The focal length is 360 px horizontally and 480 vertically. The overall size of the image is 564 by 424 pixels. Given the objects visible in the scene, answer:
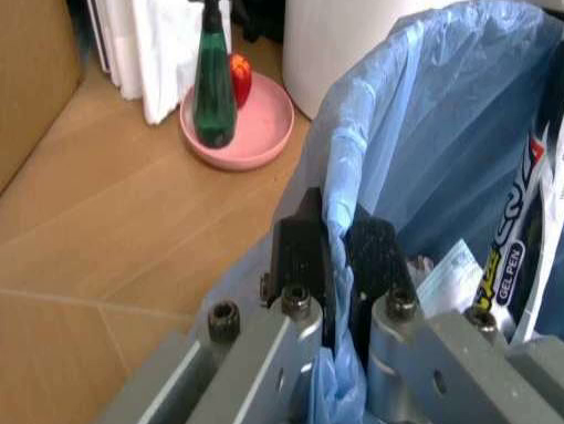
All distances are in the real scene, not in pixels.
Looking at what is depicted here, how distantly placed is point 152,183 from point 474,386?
0.597 m

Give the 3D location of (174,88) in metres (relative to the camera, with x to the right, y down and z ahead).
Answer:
(-0.195, -0.170, 0.658)

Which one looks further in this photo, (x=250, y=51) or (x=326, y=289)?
(x=250, y=51)

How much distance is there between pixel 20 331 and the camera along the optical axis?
1.515ft

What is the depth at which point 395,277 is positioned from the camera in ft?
0.322

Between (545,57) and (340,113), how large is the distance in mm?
119

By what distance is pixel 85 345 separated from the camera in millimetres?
460

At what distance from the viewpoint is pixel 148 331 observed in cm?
47.6

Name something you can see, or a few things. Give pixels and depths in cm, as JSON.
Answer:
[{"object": "black-white strip", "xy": [553, 192], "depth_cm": 15.9}]

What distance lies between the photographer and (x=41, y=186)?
1.896 feet

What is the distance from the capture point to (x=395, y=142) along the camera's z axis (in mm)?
179

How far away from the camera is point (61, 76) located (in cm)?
65.2

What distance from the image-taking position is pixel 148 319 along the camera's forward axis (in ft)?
1.592

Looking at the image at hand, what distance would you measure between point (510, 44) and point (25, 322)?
55.6 cm

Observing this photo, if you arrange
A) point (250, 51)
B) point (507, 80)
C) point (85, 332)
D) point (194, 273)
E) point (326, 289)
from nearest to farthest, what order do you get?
point (326, 289), point (507, 80), point (85, 332), point (194, 273), point (250, 51)

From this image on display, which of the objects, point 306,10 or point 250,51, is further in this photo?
point 250,51

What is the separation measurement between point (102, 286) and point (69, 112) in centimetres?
30.5

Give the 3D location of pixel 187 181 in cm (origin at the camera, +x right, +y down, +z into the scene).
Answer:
(-15.8, -4.0, 61.3)
